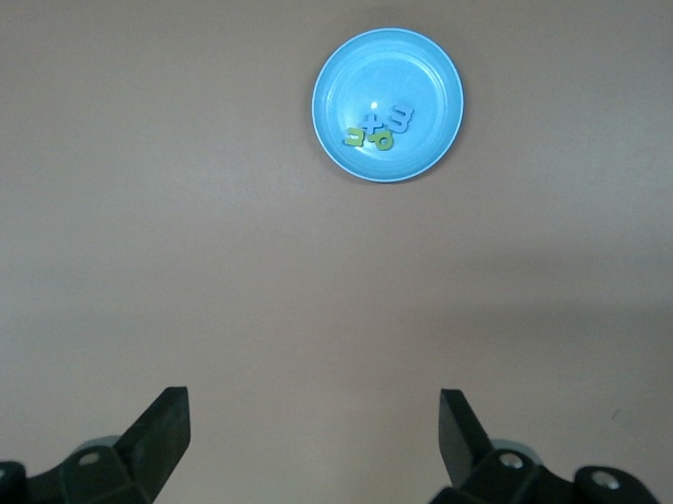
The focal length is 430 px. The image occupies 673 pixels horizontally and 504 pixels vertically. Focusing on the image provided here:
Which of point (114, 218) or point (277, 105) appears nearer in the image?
point (277, 105)

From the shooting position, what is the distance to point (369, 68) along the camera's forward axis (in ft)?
1.884

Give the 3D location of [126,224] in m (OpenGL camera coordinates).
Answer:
(-0.320, 0.042, -0.647)

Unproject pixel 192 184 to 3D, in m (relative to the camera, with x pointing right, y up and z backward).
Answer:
(-0.213, 0.100, -0.628)

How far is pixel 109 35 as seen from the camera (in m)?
0.621

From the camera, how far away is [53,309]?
67.6cm

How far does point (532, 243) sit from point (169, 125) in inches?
21.52

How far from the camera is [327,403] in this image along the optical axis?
63.9 cm

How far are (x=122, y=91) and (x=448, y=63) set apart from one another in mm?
469

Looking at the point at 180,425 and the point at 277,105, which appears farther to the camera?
the point at 277,105

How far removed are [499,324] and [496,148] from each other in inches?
9.66

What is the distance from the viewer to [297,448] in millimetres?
652

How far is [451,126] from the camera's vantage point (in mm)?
559

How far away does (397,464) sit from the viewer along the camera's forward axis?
0.636 meters

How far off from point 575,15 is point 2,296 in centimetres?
94.1

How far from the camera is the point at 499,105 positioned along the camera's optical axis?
22.34 inches

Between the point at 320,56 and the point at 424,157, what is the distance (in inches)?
8.01

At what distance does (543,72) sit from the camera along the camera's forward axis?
557mm

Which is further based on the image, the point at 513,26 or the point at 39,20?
the point at 39,20

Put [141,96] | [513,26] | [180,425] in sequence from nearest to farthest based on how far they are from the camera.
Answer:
[180,425] → [513,26] → [141,96]

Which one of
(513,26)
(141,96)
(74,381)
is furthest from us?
(74,381)

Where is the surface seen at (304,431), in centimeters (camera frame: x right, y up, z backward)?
(-4.9, -27.5, -64.8)

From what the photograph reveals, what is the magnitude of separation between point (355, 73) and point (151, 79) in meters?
0.299
